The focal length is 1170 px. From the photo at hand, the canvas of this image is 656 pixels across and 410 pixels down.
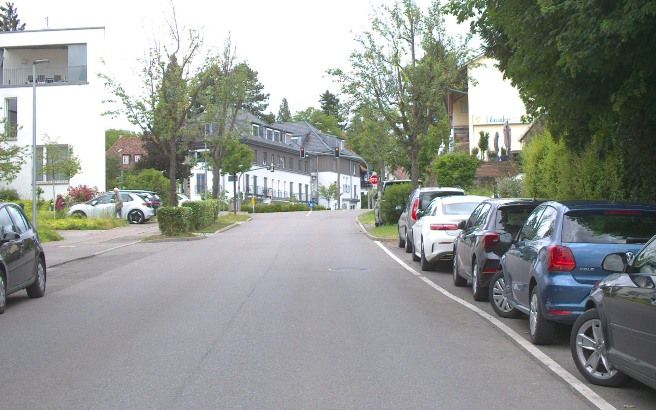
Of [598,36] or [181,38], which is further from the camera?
[181,38]

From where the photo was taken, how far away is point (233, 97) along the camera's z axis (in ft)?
176

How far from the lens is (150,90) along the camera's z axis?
124 feet

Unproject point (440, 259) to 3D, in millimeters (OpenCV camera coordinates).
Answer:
(2122, 1068, 21573)

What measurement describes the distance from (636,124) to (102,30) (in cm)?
5335

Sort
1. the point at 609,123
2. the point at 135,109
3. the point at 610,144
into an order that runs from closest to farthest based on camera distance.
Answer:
the point at 609,123 < the point at 610,144 < the point at 135,109

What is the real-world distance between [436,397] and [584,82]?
10811 mm

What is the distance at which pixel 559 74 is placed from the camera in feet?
60.5

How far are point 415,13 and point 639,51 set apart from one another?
24041mm

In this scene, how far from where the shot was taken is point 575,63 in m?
15.9

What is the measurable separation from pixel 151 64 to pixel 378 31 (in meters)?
7.55

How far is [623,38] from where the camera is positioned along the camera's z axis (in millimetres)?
16077

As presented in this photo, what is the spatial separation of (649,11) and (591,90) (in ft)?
11.9

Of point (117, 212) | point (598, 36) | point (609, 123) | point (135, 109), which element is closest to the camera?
point (598, 36)

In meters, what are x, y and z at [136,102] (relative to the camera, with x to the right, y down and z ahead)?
(-6.24, -3.22, 38.67)

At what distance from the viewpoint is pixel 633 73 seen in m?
18.2

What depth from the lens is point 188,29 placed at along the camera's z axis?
126 ft

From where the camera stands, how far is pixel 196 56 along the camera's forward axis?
123 ft

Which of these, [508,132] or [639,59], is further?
[508,132]

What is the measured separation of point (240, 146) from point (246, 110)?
1021 cm

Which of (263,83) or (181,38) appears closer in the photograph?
(181,38)

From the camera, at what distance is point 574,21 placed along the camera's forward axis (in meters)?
16.9

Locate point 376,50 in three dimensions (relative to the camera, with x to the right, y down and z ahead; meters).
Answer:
(1.69, -4.98, 38.99)
